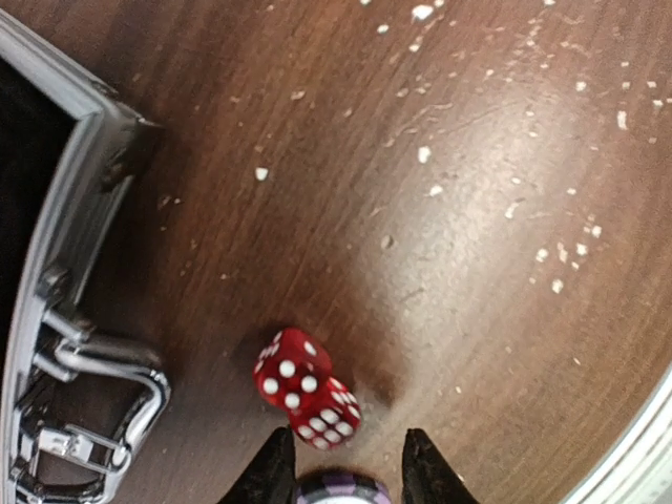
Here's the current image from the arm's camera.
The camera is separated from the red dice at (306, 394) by 9 centimeters.
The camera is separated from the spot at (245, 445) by 11 centimeters.
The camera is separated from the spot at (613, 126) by 9 centimeters.
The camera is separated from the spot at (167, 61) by 8 centimeters.
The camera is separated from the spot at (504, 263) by 10 centimeters.
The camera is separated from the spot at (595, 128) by 9 centimeters.
